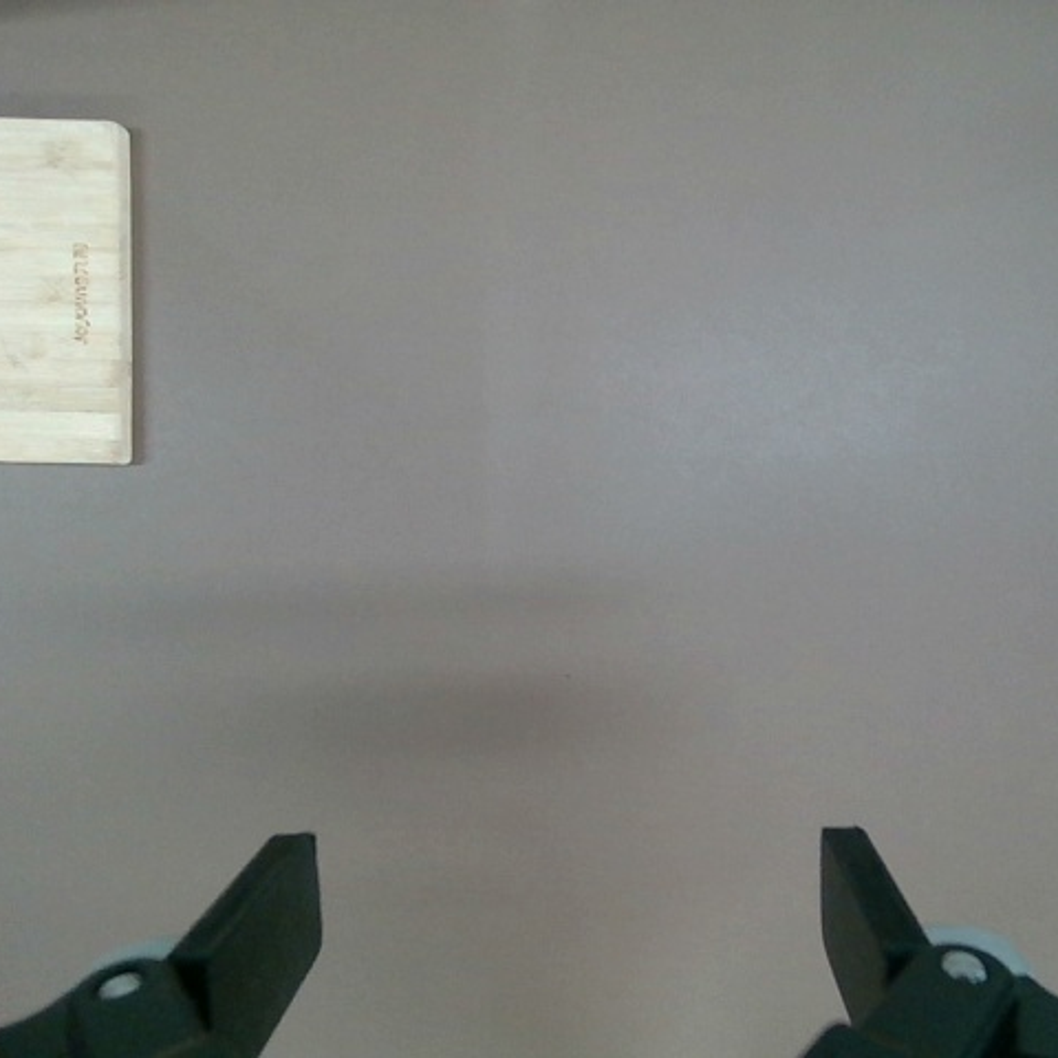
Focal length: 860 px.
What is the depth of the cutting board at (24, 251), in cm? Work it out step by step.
Real span ≈ 23.9 cm
Opposite edges: (24, 120), (24, 461)
Apparent span = 461 - 120 = 341 px
Distance from the camera = focal length * real span / apparent span = 860 * 23.9 / 341 = 60.3 cm
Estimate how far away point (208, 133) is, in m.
0.604
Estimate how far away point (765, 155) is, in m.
0.597
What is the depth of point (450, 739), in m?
0.632
